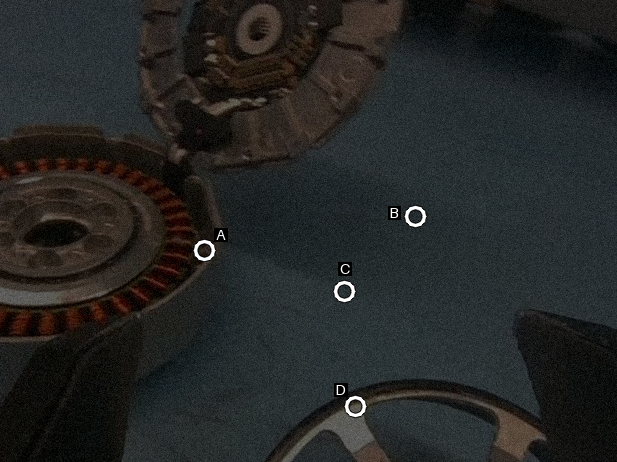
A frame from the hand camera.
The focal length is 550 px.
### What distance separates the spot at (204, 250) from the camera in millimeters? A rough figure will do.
The distance between the camera and the spot at (204, 250) comes out to 159 mm.

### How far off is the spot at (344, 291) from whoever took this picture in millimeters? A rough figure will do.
Relative to the camera, the spot at (344, 291) sits at a depth of 198 mm.

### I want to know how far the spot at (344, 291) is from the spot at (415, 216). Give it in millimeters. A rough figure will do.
distance from the spot at (344, 291) to the spot at (415, 216) is roughly 63 mm

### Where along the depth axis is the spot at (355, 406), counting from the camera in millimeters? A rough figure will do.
The distance between the camera and the spot at (355, 406) comes out to 138 mm.

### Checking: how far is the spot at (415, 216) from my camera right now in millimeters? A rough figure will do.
Looking through the camera, the spot at (415, 216) is about 244 mm away.

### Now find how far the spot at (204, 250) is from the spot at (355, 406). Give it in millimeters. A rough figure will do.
The distance separating the spot at (355, 406) and the spot at (204, 250) is roughly 61 mm.

